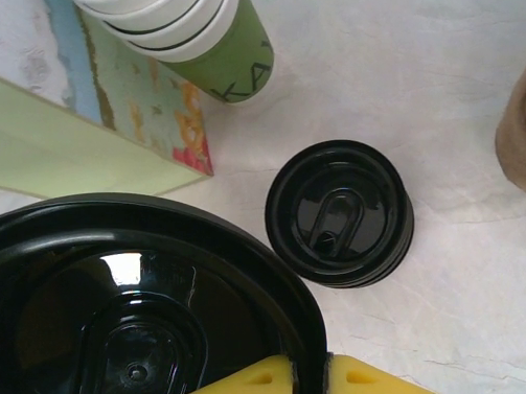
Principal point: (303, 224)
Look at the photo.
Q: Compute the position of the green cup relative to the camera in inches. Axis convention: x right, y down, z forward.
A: (-2.0, -4.3, 10.8)
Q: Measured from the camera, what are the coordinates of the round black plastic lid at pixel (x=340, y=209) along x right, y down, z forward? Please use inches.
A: (0.9, -0.4, 10.4)
